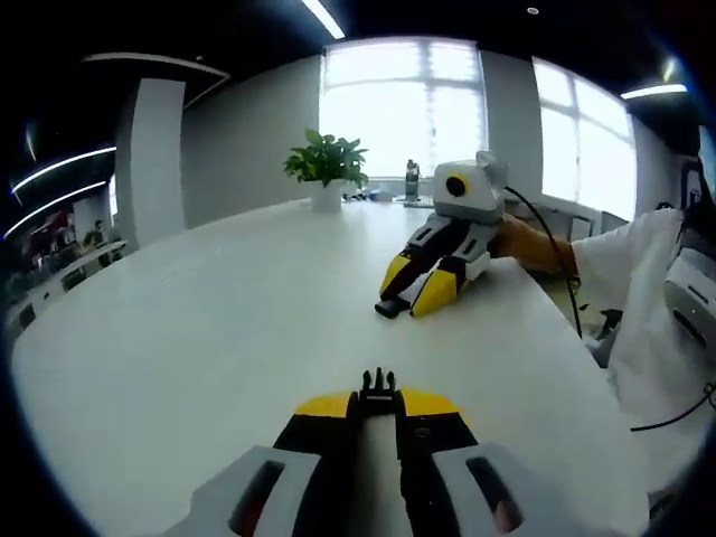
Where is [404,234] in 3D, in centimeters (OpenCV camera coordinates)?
(7.8, -10.0, 50.0)

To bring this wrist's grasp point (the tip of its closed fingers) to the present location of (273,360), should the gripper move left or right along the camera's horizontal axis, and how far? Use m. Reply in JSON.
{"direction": "left", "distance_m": 0.065}

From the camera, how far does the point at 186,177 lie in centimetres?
256.6

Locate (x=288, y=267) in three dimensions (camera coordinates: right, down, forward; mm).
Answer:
(-113, -18, 321)

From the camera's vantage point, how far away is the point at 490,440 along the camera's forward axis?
89 mm

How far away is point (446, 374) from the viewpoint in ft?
0.459

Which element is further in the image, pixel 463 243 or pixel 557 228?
pixel 557 228

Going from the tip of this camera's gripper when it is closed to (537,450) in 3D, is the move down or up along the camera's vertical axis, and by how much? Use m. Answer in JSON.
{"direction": "down", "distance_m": 0.037}

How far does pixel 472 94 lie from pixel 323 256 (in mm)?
2627

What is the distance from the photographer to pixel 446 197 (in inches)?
10.02

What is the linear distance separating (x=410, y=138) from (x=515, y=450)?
2.566 m

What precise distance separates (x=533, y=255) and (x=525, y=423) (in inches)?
9.99

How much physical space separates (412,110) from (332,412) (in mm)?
2653

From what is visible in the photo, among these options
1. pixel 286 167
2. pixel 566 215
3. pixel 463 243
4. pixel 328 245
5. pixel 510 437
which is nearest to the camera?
pixel 510 437

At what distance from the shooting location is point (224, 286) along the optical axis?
0.268 meters

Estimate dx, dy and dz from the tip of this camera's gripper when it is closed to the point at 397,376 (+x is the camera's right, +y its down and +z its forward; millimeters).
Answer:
(21, 10, 17)

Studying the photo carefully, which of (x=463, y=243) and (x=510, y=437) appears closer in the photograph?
(x=510, y=437)

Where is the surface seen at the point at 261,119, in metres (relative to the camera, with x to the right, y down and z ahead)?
(-1.290, -1.951, 2.150)

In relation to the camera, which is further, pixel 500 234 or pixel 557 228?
pixel 557 228

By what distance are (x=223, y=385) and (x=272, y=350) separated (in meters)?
0.048

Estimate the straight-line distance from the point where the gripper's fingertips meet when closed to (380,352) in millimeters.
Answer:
40

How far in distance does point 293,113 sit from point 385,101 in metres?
1.030

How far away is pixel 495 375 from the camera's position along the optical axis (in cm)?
13.2

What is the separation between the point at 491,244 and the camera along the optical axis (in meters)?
0.233

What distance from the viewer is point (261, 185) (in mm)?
2486

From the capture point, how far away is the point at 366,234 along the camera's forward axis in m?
0.496

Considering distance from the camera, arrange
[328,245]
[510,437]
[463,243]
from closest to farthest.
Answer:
[510,437]
[463,243]
[328,245]
